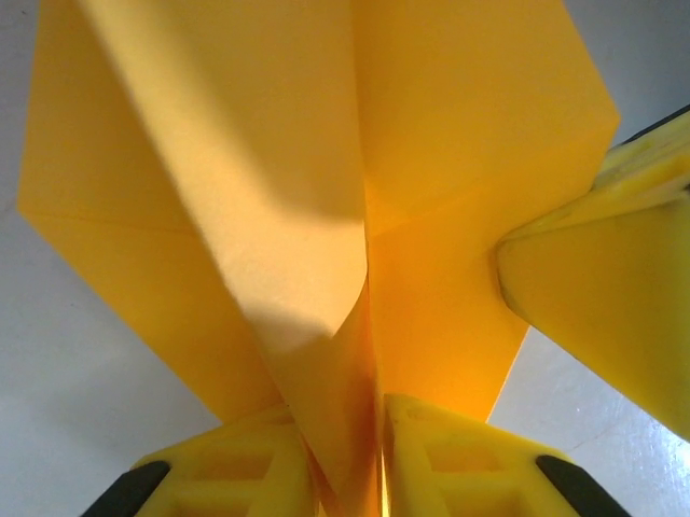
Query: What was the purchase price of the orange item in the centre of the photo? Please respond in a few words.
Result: Cannot be determined from the photo.
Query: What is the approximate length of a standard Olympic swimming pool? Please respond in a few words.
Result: Approximately 50 metres.
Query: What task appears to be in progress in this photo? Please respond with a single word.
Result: Folding
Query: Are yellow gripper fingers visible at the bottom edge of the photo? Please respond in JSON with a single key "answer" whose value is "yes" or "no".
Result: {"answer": "yes"}
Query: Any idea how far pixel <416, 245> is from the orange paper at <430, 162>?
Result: approximately 2 cm
